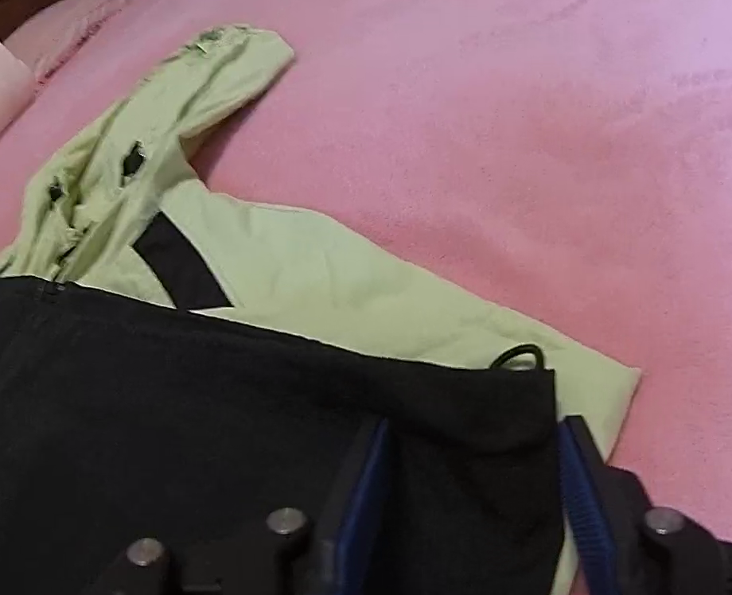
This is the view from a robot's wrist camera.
### Determine the distance from the spot at (x=113, y=459) to the spot at (x=223, y=331). [centimeters] Format: JSON
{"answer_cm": 6.8}

### Determine the distance from the spot at (x=61, y=192) to the spot at (x=695, y=93). [centimeters] Format: JSON
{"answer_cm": 43.5}

### Determine the distance from the spot at (x=457, y=440) to the spot at (x=479, y=82). [centimeters] Format: JSON
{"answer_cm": 21.1}

### What distance is the spot at (x=479, y=82) from the camera at? [centimeters] Format: JSON
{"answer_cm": 25.4}

### Is the spot at (x=625, y=559) located more distant from the camera compared to the spot at (x=113, y=459)? Format: JSON
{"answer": false}

### How far into the scene is the spot at (x=223, y=331), counting from the camera? [centimeters] Format: JSON
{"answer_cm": 17.7}

